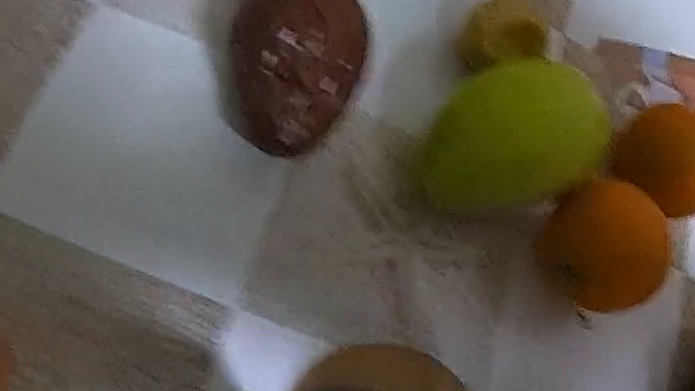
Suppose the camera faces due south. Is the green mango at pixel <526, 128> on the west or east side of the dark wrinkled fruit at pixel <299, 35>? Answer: west
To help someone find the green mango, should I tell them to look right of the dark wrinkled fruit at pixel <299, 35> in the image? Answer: yes
